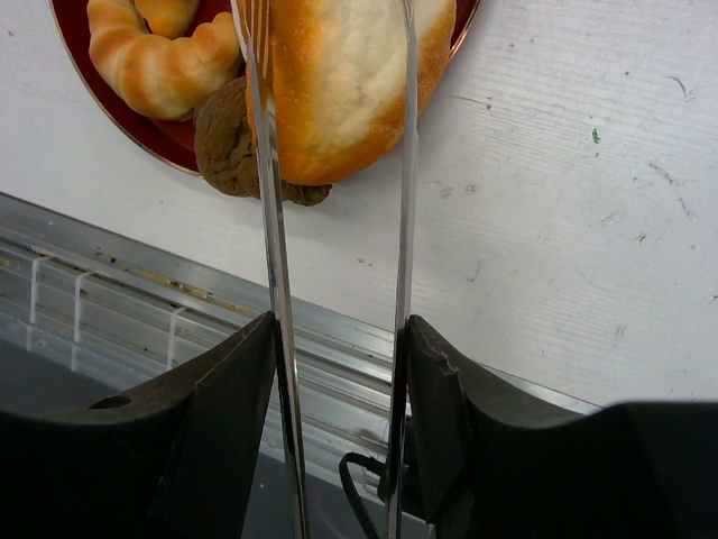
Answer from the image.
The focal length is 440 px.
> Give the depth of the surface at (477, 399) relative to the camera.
7.9 cm.
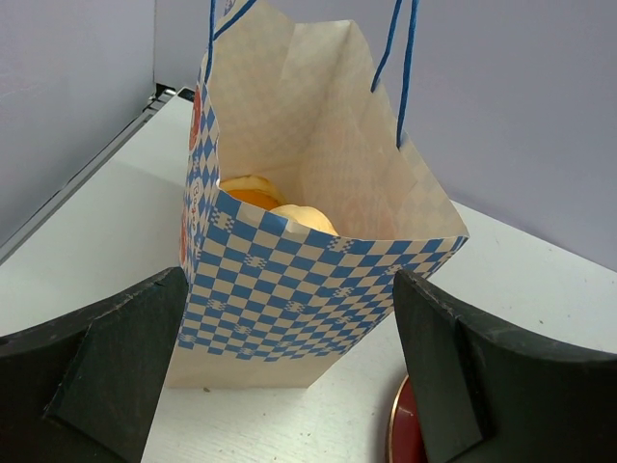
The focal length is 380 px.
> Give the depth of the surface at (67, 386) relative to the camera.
7.5 cm.
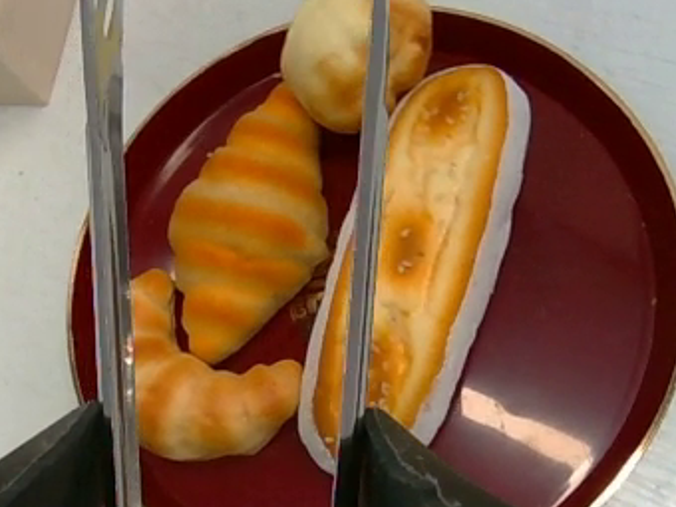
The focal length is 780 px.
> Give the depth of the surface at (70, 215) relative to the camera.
45.7 cm.
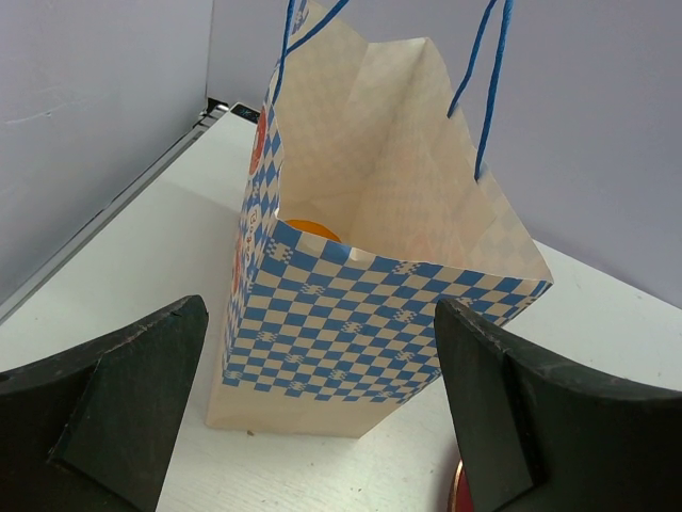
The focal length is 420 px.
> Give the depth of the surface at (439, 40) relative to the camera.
56.1 cm.
